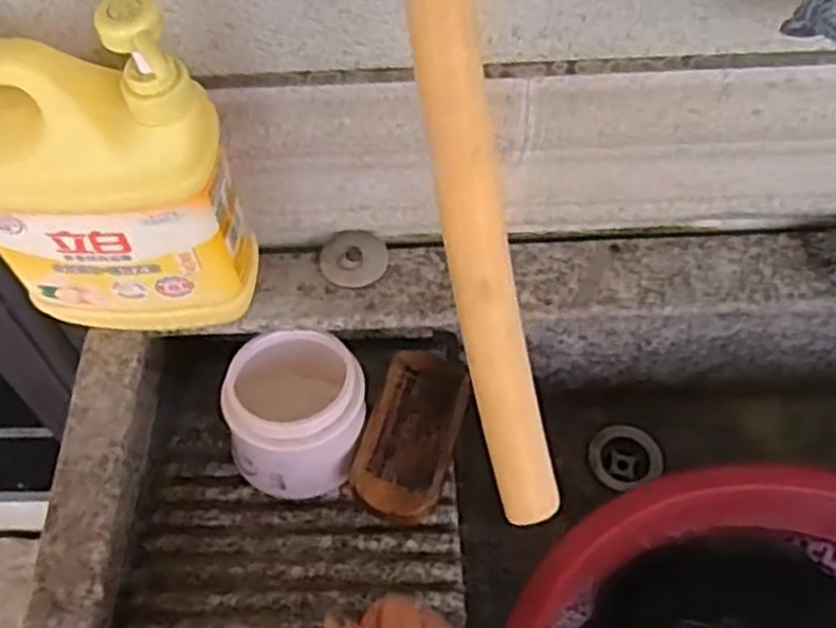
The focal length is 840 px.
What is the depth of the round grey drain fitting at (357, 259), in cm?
57.9
